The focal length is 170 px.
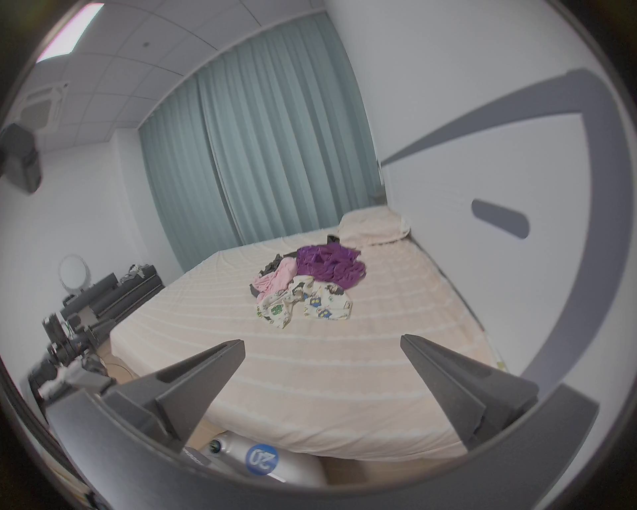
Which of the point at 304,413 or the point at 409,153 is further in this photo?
the point at 409,153

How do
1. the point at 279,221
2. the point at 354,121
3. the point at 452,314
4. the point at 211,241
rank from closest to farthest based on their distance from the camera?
the point at 452,314
the point at 354,121
the point at 279,221
the point at 211,241

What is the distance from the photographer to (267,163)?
1.678 m

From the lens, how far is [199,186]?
188.9cm

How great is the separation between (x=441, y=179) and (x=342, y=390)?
0.586m

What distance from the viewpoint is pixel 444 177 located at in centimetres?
37.8

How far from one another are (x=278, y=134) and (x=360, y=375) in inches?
78.64

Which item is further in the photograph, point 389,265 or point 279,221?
point 279,221

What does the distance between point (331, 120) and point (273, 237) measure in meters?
1.434

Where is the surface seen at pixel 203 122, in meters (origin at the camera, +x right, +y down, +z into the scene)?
(-1.429, -1.648, 1.550)

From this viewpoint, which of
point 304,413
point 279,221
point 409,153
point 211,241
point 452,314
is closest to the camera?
point 304,413

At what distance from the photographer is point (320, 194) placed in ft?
5.687

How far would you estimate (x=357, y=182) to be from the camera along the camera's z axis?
169.0 cm

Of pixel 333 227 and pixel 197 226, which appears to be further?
pixel 197 226

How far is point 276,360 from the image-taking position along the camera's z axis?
401mm

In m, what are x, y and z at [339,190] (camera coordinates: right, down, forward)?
(0.224, -0.675, 1.723)

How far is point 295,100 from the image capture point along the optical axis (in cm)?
136.5

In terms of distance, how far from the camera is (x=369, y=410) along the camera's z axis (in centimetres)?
24.1

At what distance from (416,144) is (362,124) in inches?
49.08

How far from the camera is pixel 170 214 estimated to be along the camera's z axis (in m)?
2.167

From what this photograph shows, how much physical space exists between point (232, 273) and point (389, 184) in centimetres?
126.0

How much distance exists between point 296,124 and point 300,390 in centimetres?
199.8

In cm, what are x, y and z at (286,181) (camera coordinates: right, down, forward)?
(-33.4, -78.4, 173.0)
